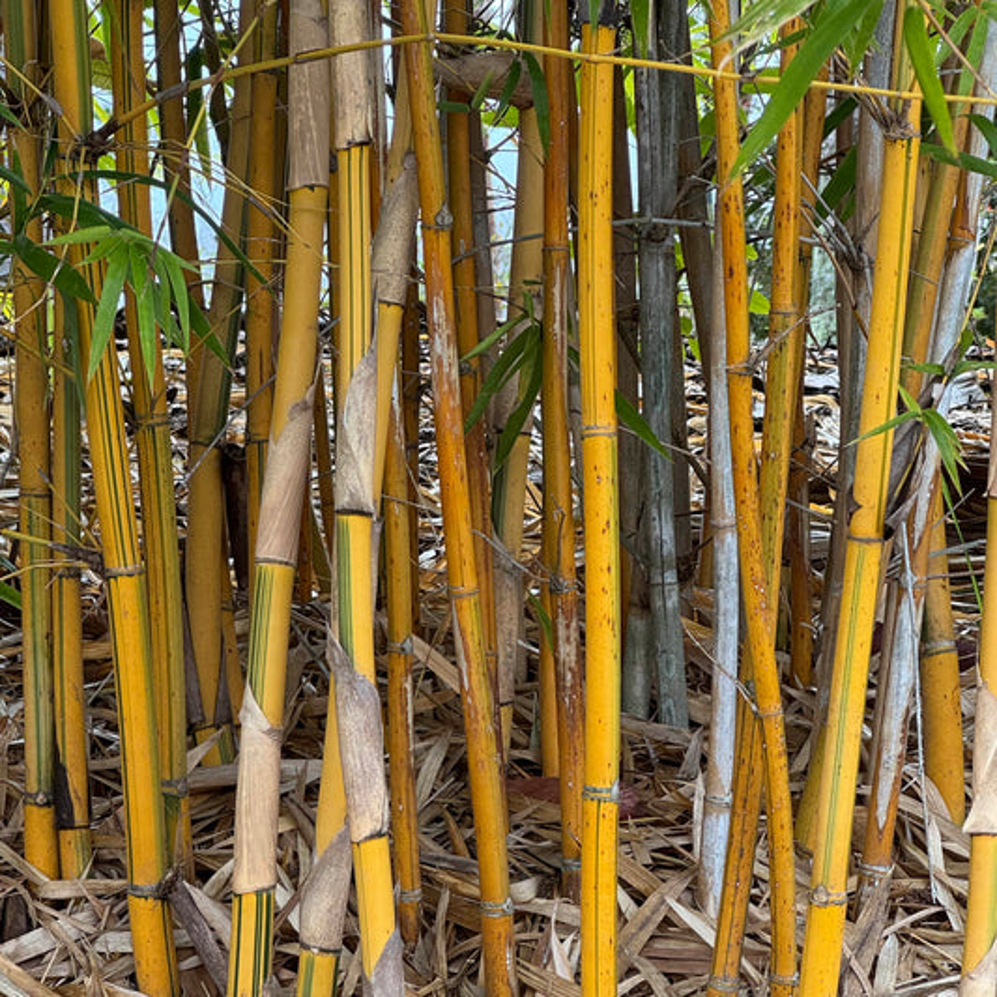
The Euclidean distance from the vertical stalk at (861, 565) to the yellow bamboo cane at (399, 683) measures 0.81 metres.
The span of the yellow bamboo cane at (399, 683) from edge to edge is 0.03 metres.
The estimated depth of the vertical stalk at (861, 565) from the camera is 2.30 metres.
